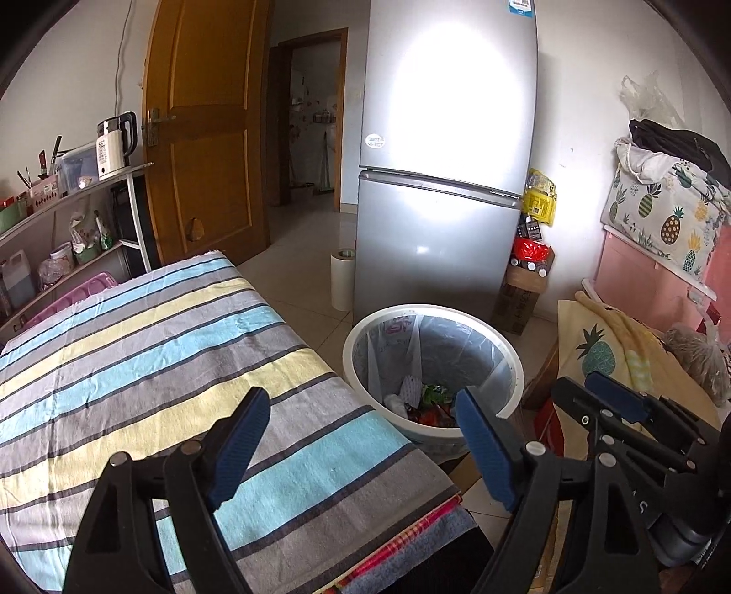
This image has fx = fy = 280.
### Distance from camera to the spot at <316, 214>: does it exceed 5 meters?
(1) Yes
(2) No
(2)

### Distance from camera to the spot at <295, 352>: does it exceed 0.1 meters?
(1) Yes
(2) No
(1)

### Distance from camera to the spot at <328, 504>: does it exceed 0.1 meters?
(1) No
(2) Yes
(2)

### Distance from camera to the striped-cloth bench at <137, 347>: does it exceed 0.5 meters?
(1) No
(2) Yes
(1)

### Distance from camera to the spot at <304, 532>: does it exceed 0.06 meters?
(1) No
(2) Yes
(2)

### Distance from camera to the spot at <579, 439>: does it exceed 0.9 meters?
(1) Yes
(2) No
(2)

